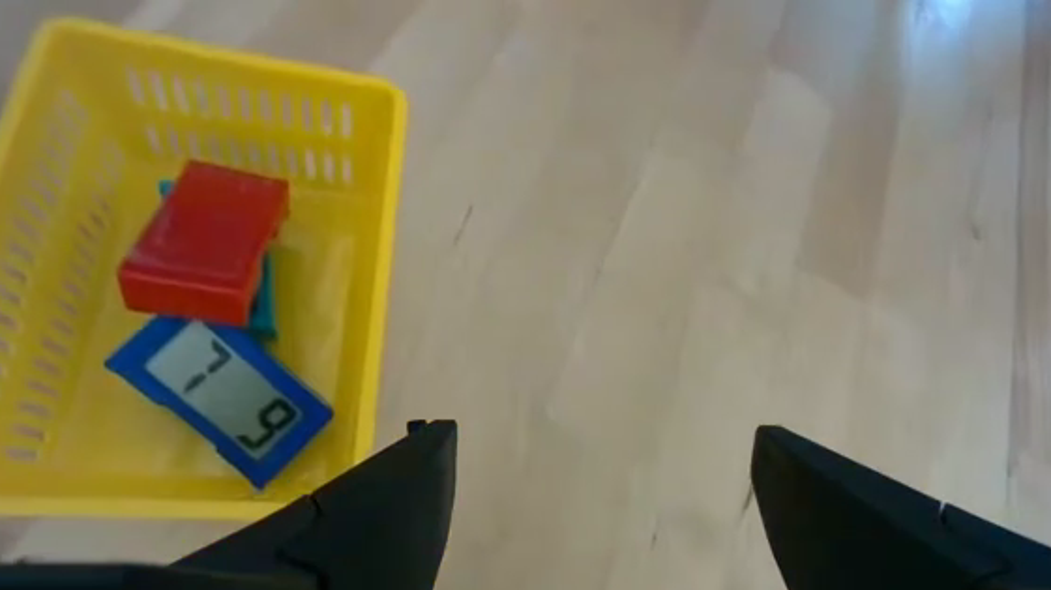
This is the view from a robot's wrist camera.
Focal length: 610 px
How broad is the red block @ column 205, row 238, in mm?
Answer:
around 34 millimetres
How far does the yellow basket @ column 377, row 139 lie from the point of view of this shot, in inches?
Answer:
around 8.9 inches
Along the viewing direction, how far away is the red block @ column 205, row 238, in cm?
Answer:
around 18.9 centimetres
